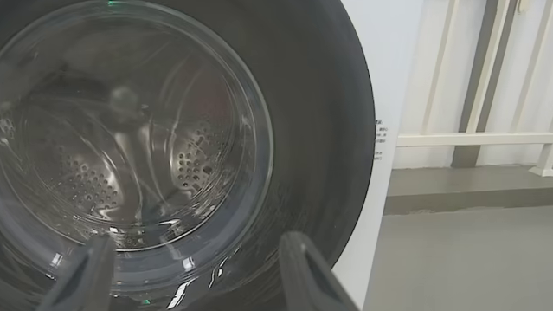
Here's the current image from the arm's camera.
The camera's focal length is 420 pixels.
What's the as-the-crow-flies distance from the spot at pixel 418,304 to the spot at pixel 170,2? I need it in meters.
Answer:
0.995
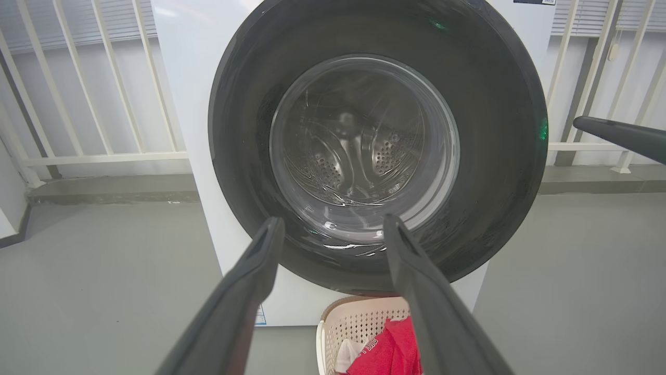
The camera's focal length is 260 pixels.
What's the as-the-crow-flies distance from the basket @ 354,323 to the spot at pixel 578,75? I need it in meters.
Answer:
1.563
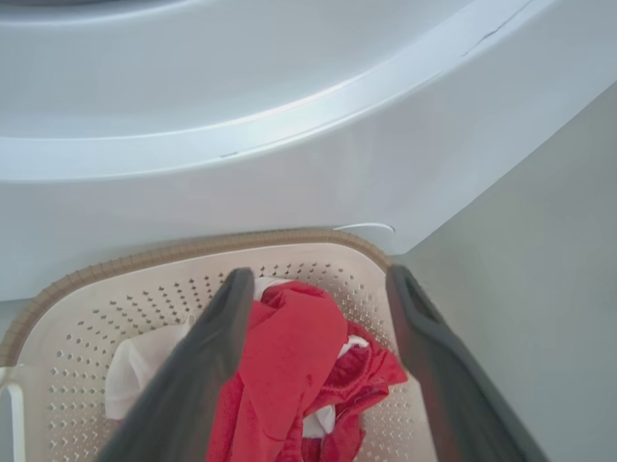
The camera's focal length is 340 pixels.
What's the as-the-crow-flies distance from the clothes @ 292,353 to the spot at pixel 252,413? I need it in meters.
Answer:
0.049
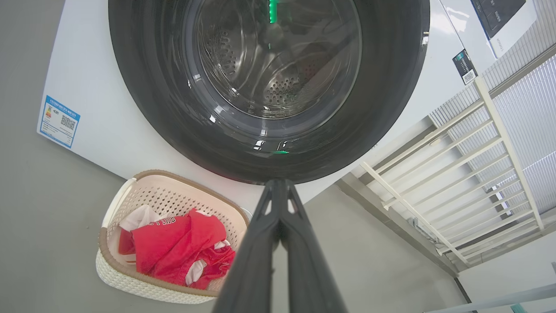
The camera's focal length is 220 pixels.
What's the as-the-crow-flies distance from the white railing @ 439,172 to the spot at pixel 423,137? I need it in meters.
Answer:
0.322
